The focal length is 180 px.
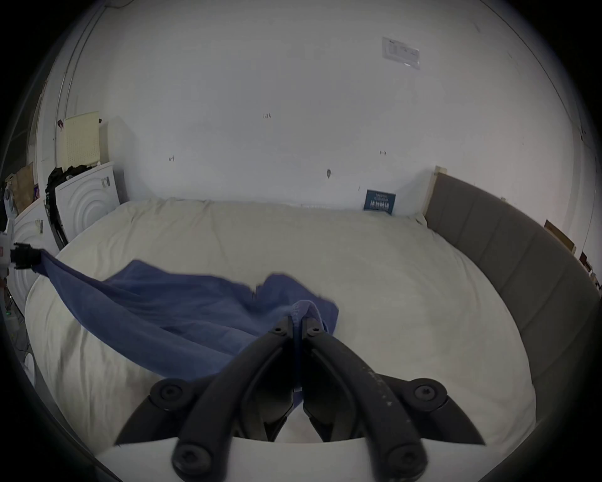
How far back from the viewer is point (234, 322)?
28.7 centimetres

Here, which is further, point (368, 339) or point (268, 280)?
point (268, 280)

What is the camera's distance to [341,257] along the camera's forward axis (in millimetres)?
522

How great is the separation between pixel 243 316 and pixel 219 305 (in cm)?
6.1

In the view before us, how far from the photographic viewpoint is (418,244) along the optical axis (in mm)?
607

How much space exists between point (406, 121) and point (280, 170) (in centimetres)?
73.4

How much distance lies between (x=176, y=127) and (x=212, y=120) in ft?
0.885

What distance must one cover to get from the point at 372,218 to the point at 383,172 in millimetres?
272

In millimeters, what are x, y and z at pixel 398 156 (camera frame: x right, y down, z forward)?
(517, -454, 790)

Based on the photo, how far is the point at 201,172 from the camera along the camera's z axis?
900 mm

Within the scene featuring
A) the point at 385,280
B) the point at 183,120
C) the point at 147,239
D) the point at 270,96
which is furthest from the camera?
the point at 183,120

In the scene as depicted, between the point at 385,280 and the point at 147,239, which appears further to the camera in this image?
the point at 147,239

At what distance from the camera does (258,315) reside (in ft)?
1.033

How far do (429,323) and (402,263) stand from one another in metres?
0.226

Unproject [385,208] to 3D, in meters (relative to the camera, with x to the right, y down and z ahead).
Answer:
(0.483, -0.189, 0.943)

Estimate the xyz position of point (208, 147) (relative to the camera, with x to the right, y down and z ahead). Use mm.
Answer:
(-519, -532, 825)

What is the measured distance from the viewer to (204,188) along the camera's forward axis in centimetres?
94.9

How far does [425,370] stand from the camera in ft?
0.716

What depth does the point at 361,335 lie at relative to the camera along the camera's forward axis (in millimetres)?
301

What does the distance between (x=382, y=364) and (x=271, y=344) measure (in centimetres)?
28.7

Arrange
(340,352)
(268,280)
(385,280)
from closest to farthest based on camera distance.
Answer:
(340,352), (268,280), (385,280)

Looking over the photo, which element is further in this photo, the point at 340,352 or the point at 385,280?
the point at 385,280

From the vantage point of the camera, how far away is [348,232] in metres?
0.668
